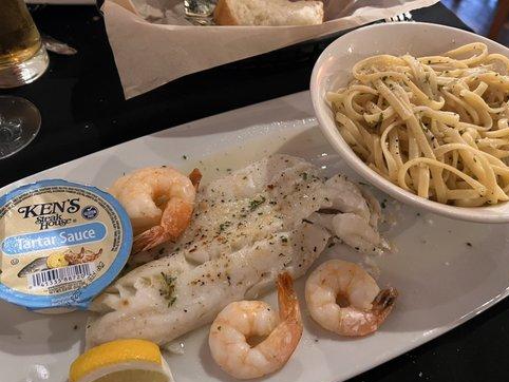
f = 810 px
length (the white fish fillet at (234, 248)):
16.5 cm.
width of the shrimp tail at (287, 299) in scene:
0.9 cm.
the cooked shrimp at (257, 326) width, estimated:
4.9 cm.
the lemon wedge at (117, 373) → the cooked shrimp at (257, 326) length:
7.0 cm.
